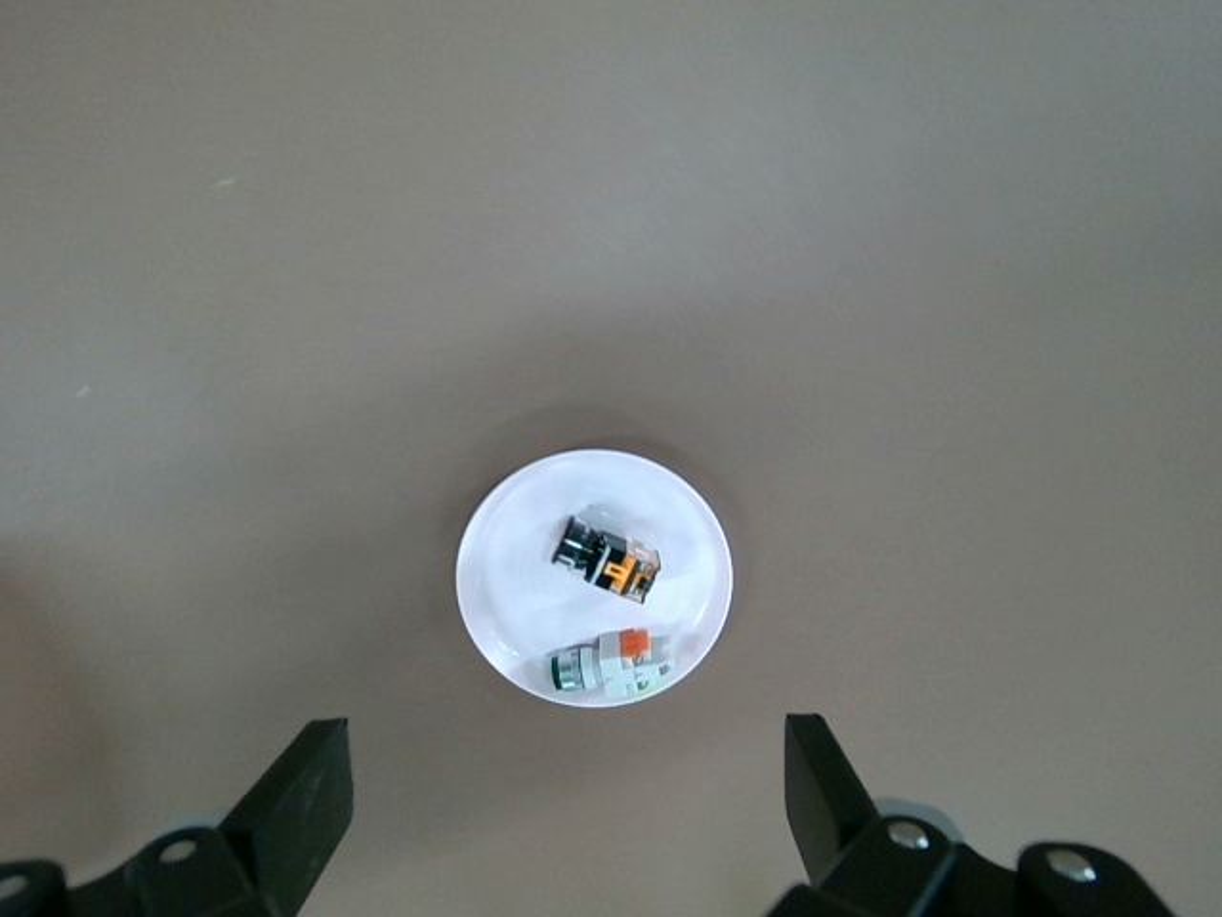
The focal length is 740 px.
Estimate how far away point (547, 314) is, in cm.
47.7
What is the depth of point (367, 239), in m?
0.46
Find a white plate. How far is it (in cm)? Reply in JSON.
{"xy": [527, 606], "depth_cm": 51.9}
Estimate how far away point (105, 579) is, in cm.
51.0
